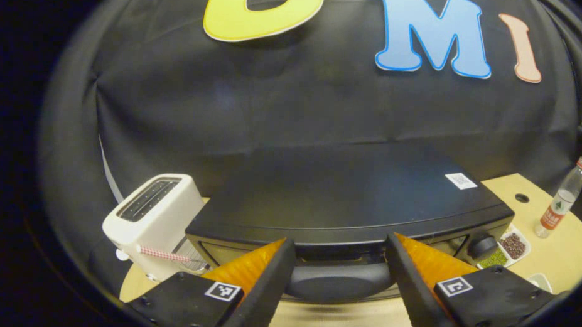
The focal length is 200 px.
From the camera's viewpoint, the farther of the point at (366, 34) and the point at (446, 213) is the point at (366, 34).
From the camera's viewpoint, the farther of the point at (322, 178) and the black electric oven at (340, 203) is the point at (322, 178).
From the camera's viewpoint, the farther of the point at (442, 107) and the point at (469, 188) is the point at (442, 107).
